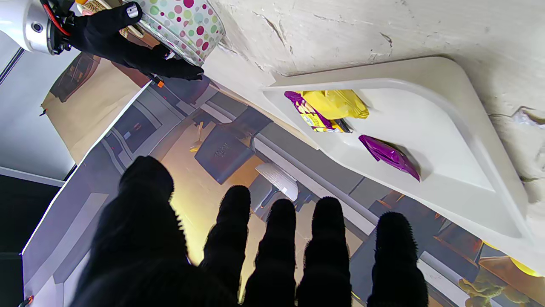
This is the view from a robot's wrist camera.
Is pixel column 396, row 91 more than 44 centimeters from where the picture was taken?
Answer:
No
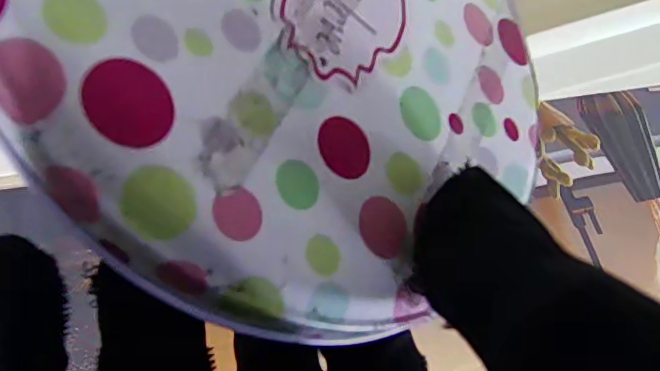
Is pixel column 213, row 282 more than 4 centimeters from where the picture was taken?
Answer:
Yes
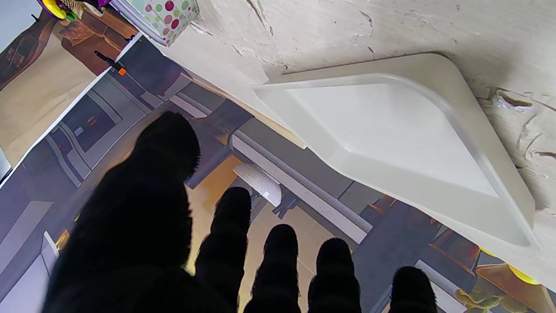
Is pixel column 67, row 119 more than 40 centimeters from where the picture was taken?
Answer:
Yes
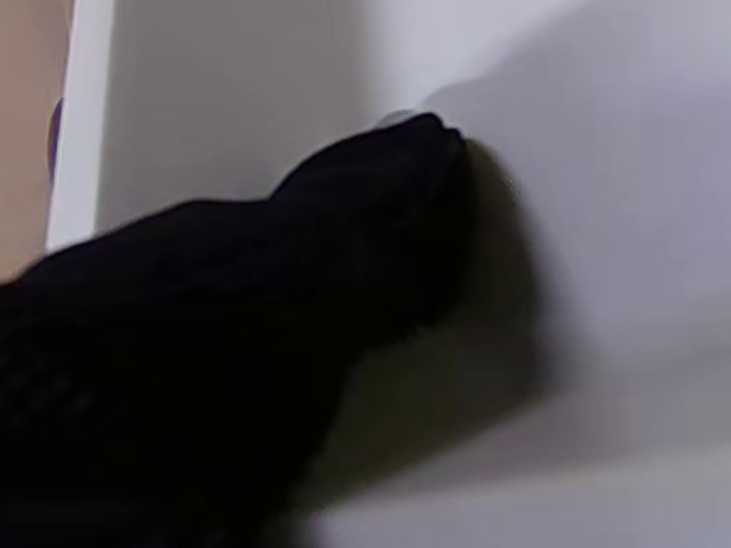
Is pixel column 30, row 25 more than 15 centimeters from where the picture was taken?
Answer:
Yes
